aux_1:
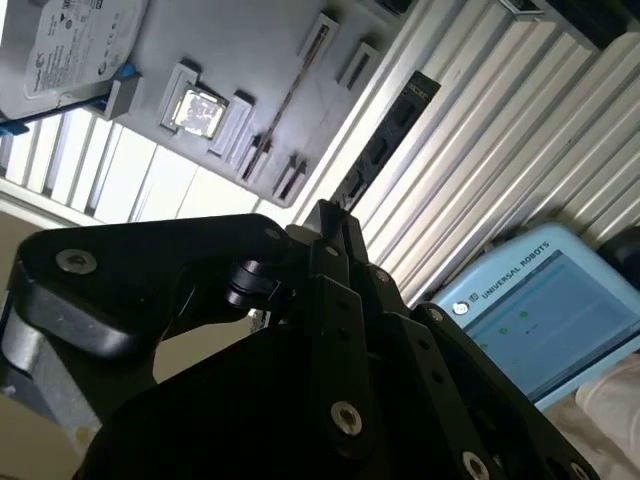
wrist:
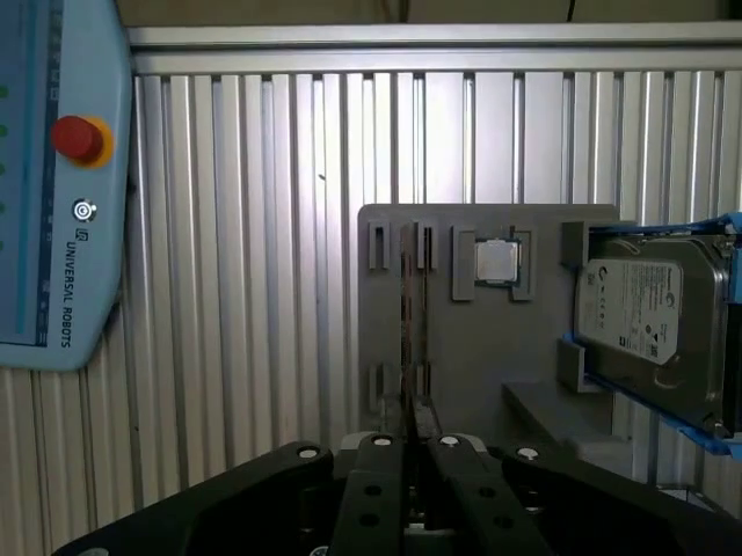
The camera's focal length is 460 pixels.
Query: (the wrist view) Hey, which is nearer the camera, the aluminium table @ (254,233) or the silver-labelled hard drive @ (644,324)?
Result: The silver-labelled hard drive.
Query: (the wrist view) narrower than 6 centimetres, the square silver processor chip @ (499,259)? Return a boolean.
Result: True
